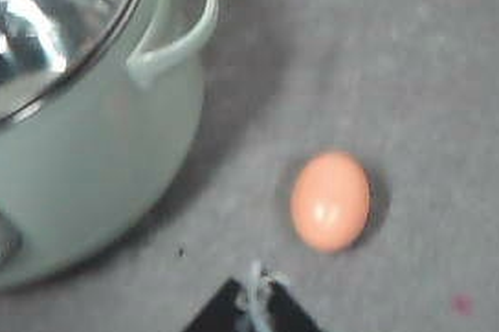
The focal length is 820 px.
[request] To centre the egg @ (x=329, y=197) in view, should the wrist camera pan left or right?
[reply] Right
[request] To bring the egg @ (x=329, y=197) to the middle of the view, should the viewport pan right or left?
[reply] Right
